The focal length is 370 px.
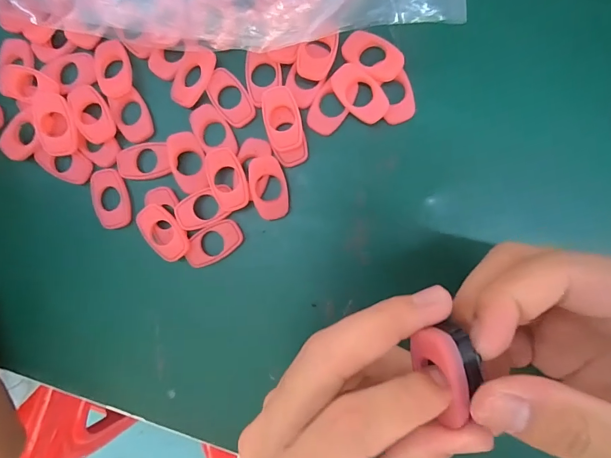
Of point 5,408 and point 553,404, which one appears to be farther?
point 5,408

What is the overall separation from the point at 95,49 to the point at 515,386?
243 millimetres

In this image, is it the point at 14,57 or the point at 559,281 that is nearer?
the point at 559,281

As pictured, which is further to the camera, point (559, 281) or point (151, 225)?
point (151, 225)

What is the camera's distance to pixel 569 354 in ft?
0.466

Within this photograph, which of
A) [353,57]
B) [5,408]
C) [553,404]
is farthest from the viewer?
[5,408]

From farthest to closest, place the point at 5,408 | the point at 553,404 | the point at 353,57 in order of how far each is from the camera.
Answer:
the point at 5,408, the point at 353,57, the point at 553,404

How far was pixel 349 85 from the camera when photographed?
18.7cm

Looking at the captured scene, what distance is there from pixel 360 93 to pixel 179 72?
0.095 m

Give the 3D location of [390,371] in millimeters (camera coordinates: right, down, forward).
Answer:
(28, 47, 123)

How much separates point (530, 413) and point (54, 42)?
0.897 feet

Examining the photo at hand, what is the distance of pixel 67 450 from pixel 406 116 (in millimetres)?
748

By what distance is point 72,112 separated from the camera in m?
0.197

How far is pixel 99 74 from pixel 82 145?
0.127 feet

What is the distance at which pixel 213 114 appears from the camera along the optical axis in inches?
7.76

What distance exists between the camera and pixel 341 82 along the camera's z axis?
0.186 m

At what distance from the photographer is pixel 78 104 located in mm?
200

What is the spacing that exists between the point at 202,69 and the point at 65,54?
0.264 ft

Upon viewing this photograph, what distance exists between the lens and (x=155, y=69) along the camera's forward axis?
199 mm

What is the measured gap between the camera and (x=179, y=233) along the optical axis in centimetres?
19.6

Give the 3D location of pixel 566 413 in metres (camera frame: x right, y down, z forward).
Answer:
(0.070, 0.049, 0.100)

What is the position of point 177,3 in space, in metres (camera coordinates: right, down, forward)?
(-0.067, -0.118, 0.196)

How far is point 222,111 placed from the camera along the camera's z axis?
0.641 feet
